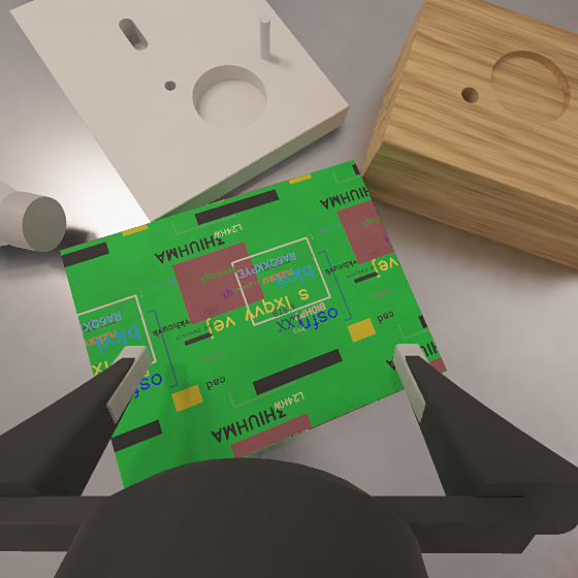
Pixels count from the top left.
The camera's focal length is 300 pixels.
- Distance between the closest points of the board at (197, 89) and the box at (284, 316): 0.4 centimeters
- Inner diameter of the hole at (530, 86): 4.7 centimeters
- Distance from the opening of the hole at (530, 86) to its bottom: 0.4 centimeters
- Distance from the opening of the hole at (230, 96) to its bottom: 1.0 centimeters
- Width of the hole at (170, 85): 0.7 centimeters
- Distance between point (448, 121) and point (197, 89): 15.5 centimeters
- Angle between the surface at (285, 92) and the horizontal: 0°
